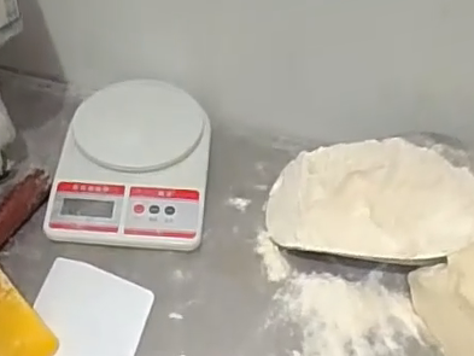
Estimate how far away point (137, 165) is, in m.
0.690
